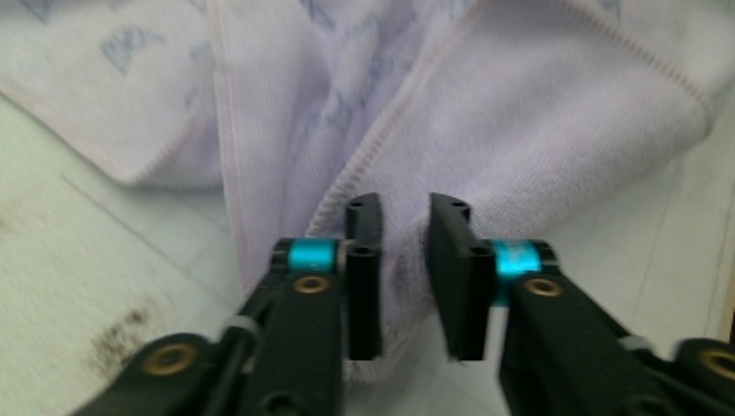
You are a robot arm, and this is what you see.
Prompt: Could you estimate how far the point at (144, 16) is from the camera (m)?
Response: Around 0.197 m

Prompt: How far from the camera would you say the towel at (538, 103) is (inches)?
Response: Around 5.8 in

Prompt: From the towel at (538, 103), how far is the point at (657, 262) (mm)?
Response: Around 77 mm

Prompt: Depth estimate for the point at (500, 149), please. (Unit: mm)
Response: Around 137 mm

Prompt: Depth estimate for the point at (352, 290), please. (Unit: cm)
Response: Around 7.7 cm

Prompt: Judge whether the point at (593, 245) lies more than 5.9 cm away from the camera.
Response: Yes

